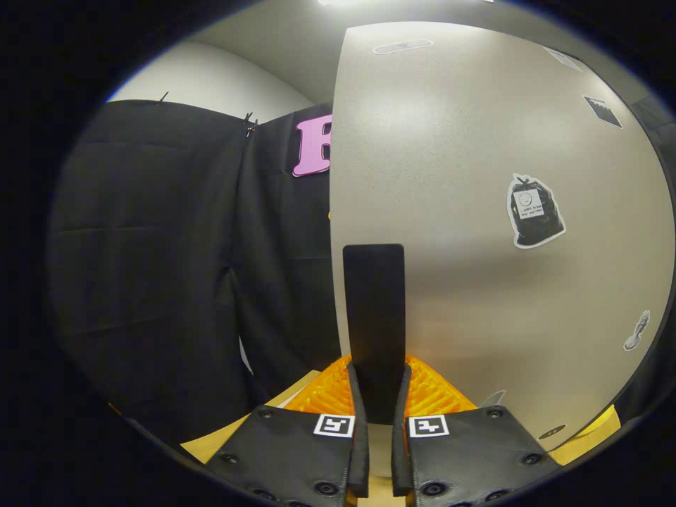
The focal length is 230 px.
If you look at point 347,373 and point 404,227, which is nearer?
point 347,373

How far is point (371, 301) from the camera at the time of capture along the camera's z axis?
0.379 ft

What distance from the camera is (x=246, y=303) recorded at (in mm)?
940

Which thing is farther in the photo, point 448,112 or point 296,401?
point 448,112

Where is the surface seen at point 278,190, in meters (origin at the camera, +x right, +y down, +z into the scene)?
(-0.258, -0.296, 0.894)

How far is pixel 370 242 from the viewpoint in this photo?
154 mm

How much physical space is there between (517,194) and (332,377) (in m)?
0.170

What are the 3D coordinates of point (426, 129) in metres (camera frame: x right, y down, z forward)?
(0.059, -0.104, 0.132)

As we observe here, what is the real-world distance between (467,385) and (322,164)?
0.848 metres

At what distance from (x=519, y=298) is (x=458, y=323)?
47 mm

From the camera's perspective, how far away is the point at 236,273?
96.6cm

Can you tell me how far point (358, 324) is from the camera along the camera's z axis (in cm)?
11.8

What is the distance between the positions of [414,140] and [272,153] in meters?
0.979

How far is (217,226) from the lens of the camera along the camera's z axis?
0.980 m

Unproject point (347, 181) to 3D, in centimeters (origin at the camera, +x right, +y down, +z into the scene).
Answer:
(0.5, -6.1, 16.1)

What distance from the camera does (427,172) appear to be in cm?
13.5

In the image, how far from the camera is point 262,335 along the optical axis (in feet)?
3.013

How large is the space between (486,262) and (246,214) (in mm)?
999

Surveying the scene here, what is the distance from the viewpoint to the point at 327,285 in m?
0.830

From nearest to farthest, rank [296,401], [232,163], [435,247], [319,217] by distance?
[296,401] < [435,247] < [319,217] < [232,163]

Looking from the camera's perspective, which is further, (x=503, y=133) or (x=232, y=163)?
(x=232, y=163)

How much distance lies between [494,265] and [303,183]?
2.704ft

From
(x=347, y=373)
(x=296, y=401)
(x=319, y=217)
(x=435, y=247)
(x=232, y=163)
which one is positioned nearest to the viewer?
(x=296, y=401)
